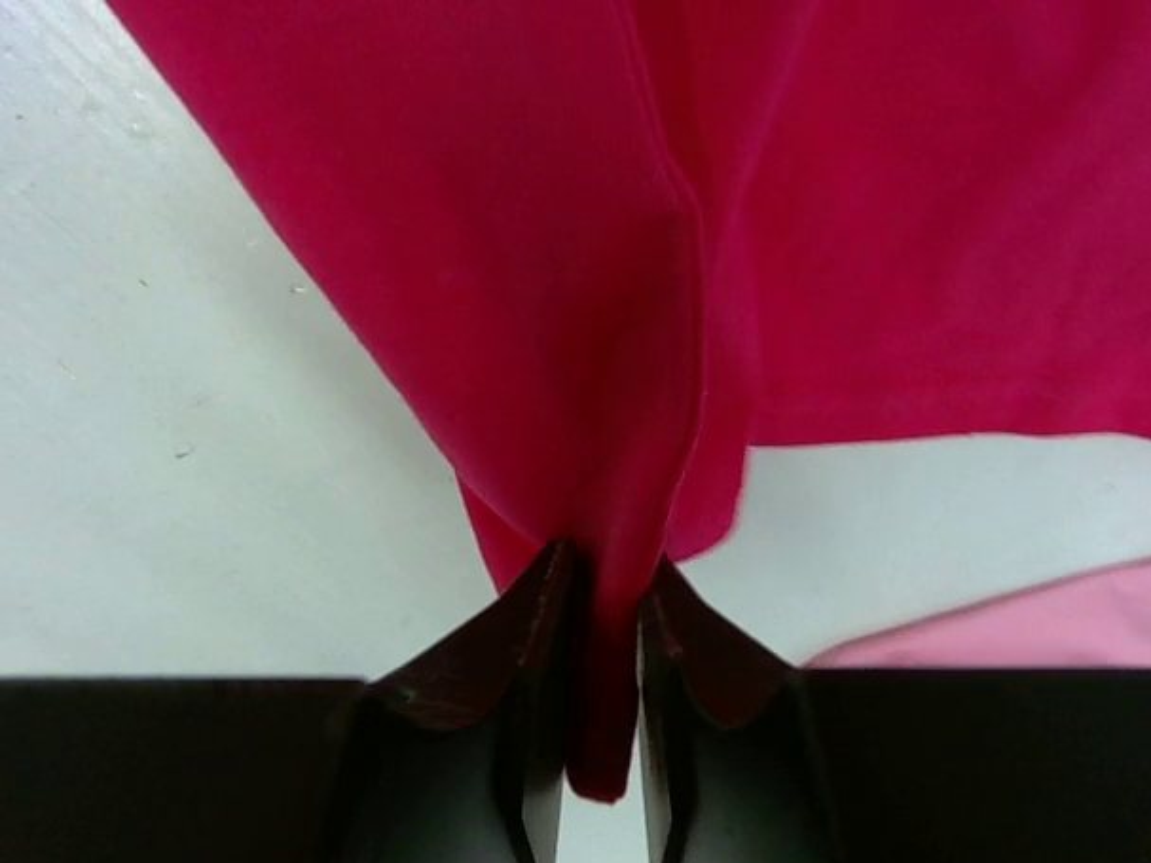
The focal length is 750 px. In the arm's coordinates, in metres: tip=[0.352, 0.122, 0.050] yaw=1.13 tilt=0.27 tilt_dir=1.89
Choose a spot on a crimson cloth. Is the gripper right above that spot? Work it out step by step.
Crimson cloth: pixel (569, 323)
Going straight down, the gripper lands at: (588, 509)
Error right in the picture ≈ 0.001 m
Error up in the picture ≈ 0.030 m
Picture right, in the arm's axes = (cos(yaw), sin(yaw)) = (cos(1.13), sin(1.13)) = (0.427, 0.904)
Picture up, in the arm's axes = (-sin(yaw), cos(yaw)) = (-0.904, 0.427)
Move = error right · picture right + error up · picture up = 0.001 · (0.427, 0.904) + 0.030 · (-0.904, 0.427) = (-0.027, 0.014) m
New position = tip + move = (0.352, 0.122) + (-0.027, 0.014) = (0.325, 0.136) m
Length of the move = √((-0.027)² + 0.014²) = 0.030 m
Lined up (within 0.02 m)? 0.030 ≥ 0.02, so no
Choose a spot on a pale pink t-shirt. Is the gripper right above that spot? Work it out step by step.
Pale pink t-shirt: pixel (1062, 617)
Going straight down, the gripper lands at: (588, 509)
Error right in the picture ≈ 0.184 m
Error up in the picture ≈ -0.116 m
Picture right, in the arm's axes = (cos(yaw), sin(yaw)) = (cos(1.13), sin(1.13)) = (0.427, 0.904)
Picture up, in the arm's axes = (-sin(yaw), cos(yaw)) = (-0.904, 0.427)
Move = error right · picture right + error up · picture up = 0.184 · (0.427, 0.904) + (-0.116) · (-0.904, 0.427) = (0.183, 0.117) m
New position = tip + move = (0.352, 0.122) + (0.183, 0.117) = (0.535, 0.239) m
Length of the move = √(0.183² + 0.117²) = 0.217 m
Lined up (within 0.02 m)? 0.217 ≥ 0.02, so no
